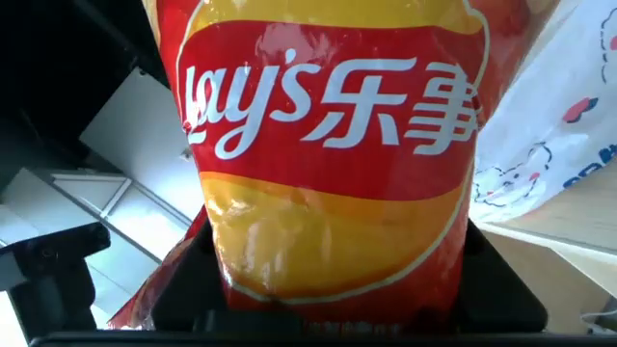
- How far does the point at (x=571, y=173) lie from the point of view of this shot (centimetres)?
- around 28.1 cm
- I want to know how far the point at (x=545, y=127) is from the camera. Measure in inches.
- around 11.2 in
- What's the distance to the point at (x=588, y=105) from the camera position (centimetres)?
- around 26.3 cm
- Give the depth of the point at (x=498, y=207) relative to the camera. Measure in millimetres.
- around 340 mm
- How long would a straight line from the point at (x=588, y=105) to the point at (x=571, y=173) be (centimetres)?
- around 5.9 cm
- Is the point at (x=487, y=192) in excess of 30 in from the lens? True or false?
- false
